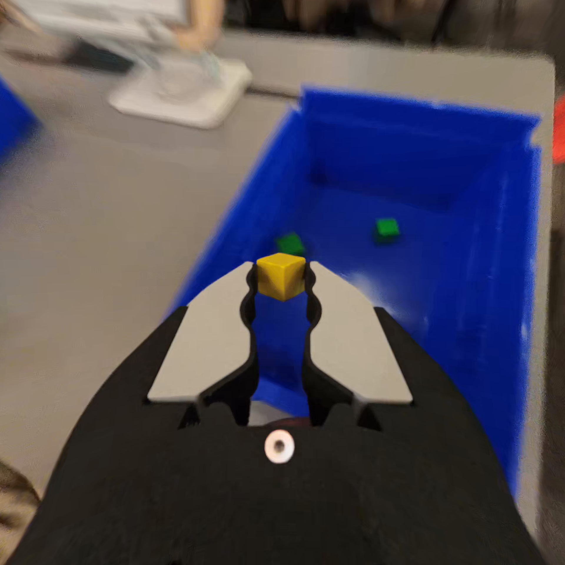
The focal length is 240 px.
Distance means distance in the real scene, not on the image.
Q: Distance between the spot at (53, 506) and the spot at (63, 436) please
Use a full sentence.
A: A string stretched from the spot at (53, 506) to the spot at (63, 436) would measure 28.6 cm.
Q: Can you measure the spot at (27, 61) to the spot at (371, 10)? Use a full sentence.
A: The Euclidean distance from the spot at (27, 61) to the spot at (371, 10) measures 163.7 cm.
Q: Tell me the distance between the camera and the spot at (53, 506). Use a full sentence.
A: The camera is separated from the spot at (53, 506) by 4.4 cm.
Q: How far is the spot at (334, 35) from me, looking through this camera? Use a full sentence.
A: The spot at (334, 35) appears at a camera distance of 141.7 cm.
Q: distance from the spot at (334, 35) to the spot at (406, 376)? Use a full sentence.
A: The estimated distance from the spot at (406, 376) to the spot at (334, 35) is 203.8 cm.
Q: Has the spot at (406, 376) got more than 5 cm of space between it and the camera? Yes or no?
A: Yes
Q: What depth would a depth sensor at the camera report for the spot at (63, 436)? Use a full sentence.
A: From the lens, the spot at (63, 436) is about 23.8 cm away.
